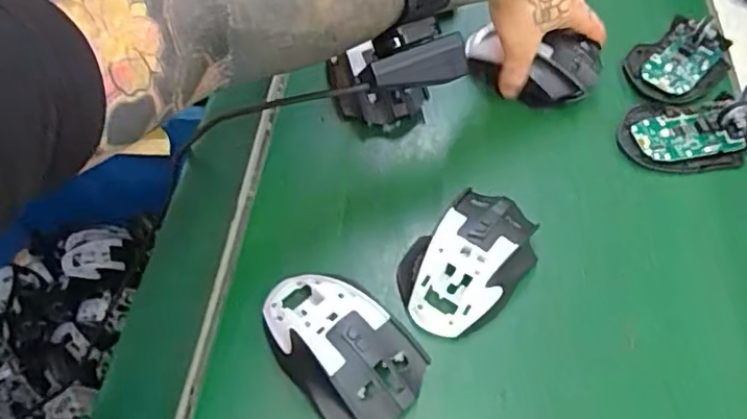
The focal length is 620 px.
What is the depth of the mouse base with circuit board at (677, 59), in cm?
55.8
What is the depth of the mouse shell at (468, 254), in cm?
43.1
